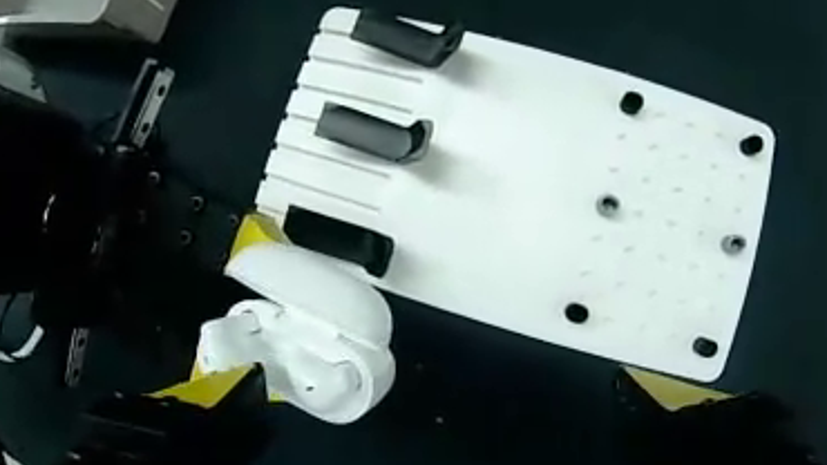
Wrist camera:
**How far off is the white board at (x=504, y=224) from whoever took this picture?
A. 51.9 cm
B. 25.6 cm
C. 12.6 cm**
B. 25.6 cm

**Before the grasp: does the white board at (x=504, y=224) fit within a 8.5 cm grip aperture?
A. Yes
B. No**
B. No

